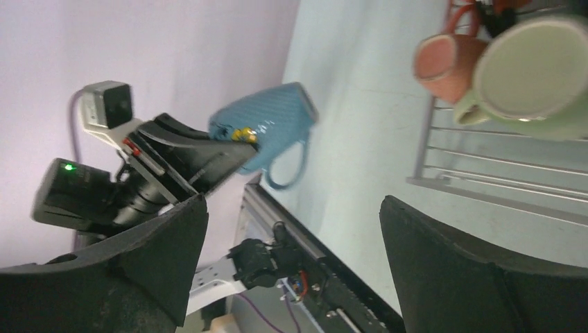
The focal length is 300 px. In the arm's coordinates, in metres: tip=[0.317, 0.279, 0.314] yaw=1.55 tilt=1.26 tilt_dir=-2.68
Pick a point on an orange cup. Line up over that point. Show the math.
Orange cup: at (450, 51)
Spot straight below the gripper: (526, 199)
Error right in the picture ≈ -0.002 m
Error up in the picture ≈ 0.129 m
Picture right, in the arm's axes = (cos(yaw), sin(yaw)) = (cos(1.55), sin(1.55)) = (0.021, 1.000)
Picture up, in the arm's axes = (-sin(yaw), cos(yaw)) = (-1.000, 0.021)
Move = error right × picture right + error up × picture up = -0.002 × (0.021, 1.000) + 0.129 × (-1.000, 0.021) = (-0.129, 0.001) m
Goal = tip + move = (0.317, 0.279) + (-0.129, 0.001) = (0.188, 0.280) m
Length of the move = √((-0.129)² + 0.001²) = 0.129 m
Lined up before the move (within 0.02 m)? 0.129 ≥ 0.02, so no
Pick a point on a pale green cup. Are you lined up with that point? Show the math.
Pale green cup: at (528, 94)
Spot straight below the gripper: (526, 199)
Error right in the picture ≈ 0.050 m
Error up in the picture ≈ 0.076 m
Picture right, in the arm's axes = (cos(yaw), sin(yaw)) = (cos(1.55), sin(1.55)) = (0.021, 1.000)
Picture up, in the arm's axes = (-sin(yaw), cos(yaw)) = (-1.000, 0.021)
Move = error right × picture right + error up × picture up = 0.050 × (0.021, 1.000) + 0.076 × (-1.000, 0.021) = (-0.075, 0.052) m
Goal = tip + move = (0.317, 0.279) + (-0.075, 0.052) = (0.242, 0.331) m
Length of the move = √((-0.075)² + 0.052²) = 0.091 m
Lined up (within 0.02 m)? 0.091 ≥ 0.02, so no
